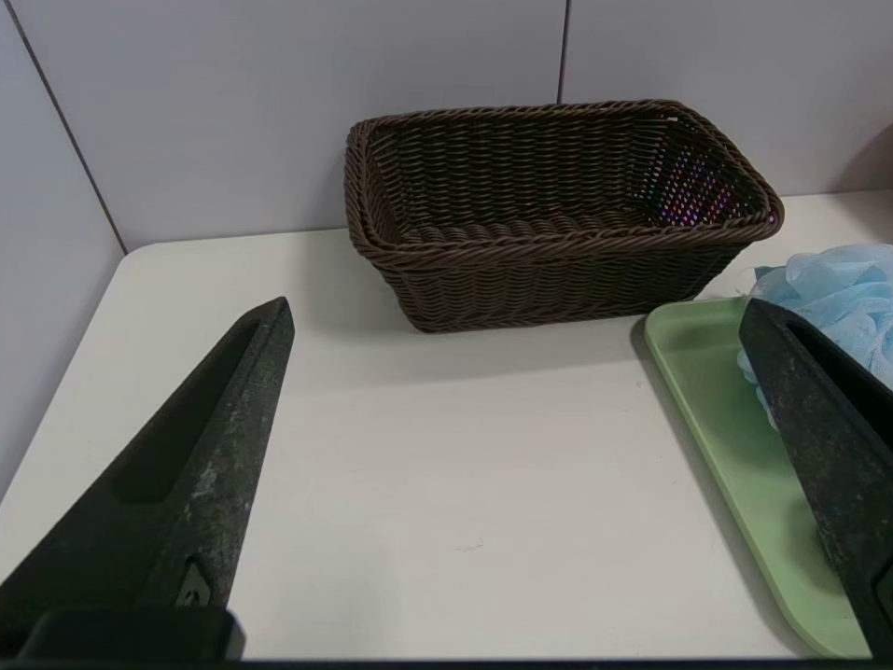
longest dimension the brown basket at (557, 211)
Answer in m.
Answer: 0.293 meters
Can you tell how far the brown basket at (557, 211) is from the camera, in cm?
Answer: 56.8 centimeters
